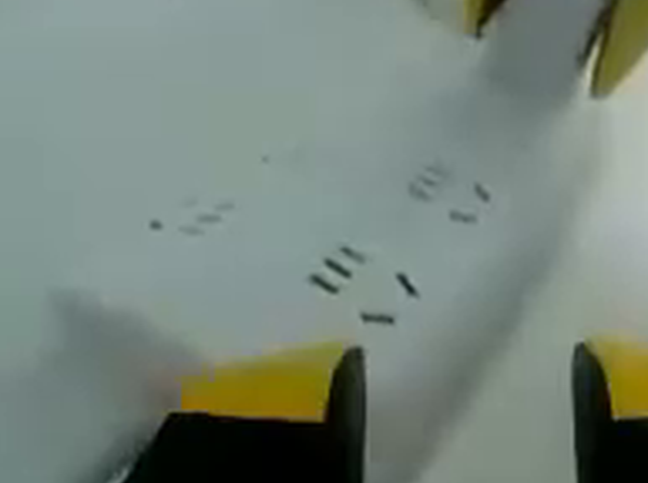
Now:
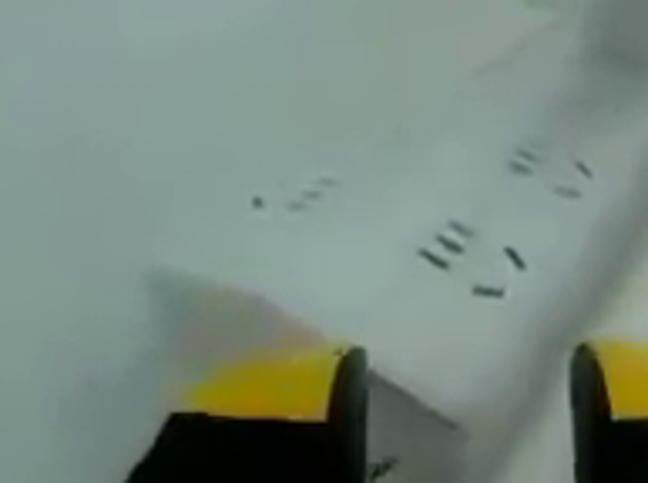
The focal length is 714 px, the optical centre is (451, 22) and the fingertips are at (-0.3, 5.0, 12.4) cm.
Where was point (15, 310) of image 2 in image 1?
out of view
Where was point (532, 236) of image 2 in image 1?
[424, 262]
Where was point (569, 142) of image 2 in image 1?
[468, 166]
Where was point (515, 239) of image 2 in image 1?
[407, 265]
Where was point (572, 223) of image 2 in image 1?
[467, 248]
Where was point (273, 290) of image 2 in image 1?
[161, 313]
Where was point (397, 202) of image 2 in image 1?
[293, 225]
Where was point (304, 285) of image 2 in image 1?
[194, 308]
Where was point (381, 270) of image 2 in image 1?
[271, 294]
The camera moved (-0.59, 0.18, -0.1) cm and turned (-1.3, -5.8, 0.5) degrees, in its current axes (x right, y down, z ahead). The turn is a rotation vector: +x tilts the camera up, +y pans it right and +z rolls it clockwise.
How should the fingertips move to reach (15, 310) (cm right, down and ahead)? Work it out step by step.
Match in image 1: out of view, so can't triangulate
Depth by eye: about 16.0 cm
Right of the camera: about -12.2 cm
Down from the camera: about 8.0 cm
From the fingertips = (right, down, depth) - fingertips = (-12.2, 8.0, 16.0) - (-0.3, 5.0, 12.4) = (-11.9, 3.0, 3.6) cm
Would closing now pinch that exact spot? no
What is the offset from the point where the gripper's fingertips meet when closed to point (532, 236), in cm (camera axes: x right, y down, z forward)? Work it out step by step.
Match in image 1: (424, 262)
Lens distortion: too large to triangulate
Depth by eye: about 16.8 cm
Right of the camera: about 2.0 cm
Down from the camera: about 5.2 cm
From the fingertips = (right, down, depth) - fingertips = (2.0, 5.2, 16.8) - (-0.3, 5.0, 12.4) = (2.3, 0.2, 4.4) cm
Would closing now pinch that exact spot? no
